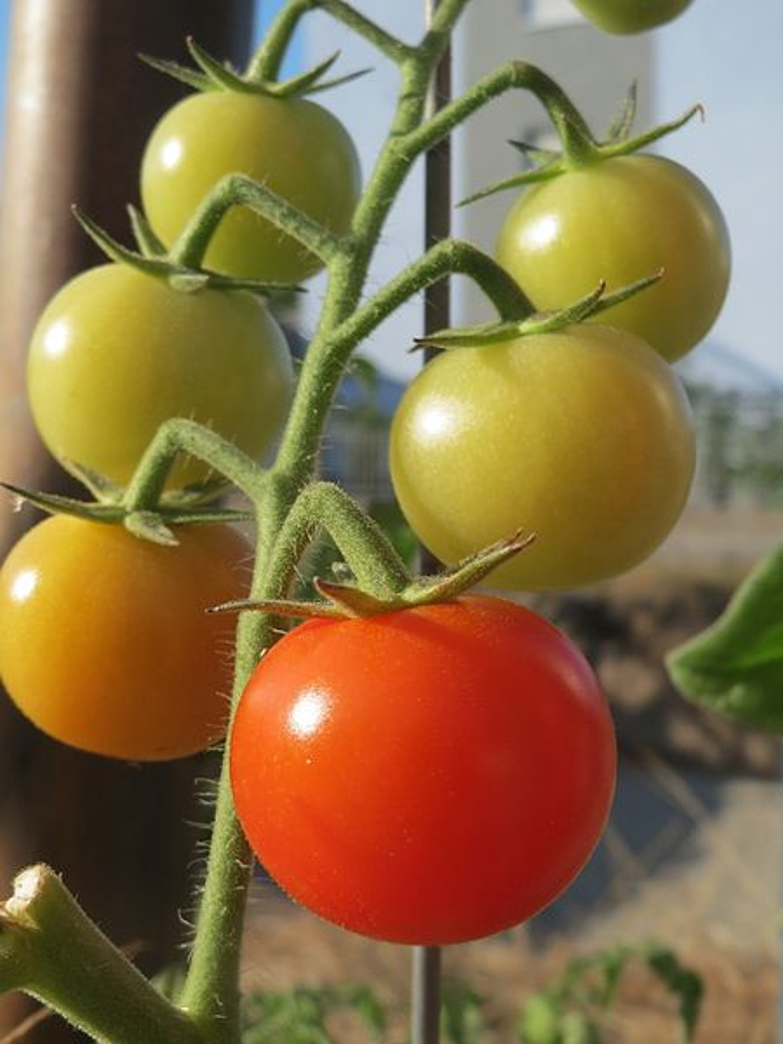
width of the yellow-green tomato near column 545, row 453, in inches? roughly 1.1 in
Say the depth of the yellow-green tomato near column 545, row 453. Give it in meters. roughly 0.181 m
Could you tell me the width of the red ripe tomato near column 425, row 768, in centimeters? roughly 2.9 cm
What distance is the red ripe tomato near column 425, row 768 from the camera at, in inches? roughly 6.1 in
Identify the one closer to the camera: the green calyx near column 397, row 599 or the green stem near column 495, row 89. the green calyx
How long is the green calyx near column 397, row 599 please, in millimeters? roughly 26 mm
